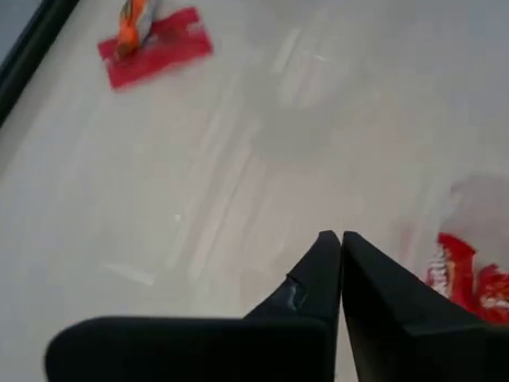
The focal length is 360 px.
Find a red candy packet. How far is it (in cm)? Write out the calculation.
Pixel: (178, 44)
Edge pixels: (106, 65), (204, 28)
Size in pixels = sqrt((204 - 106)**2 + (65 - 28)**2) = 105 px
Actual size ~ 11.0 cm
Distance = focal length * actual size / size in pixels = 360 * 11.0 / 105 = 37.7 cm
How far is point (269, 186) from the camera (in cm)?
35.5
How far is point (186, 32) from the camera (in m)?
0.38
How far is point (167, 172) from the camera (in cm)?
35.4
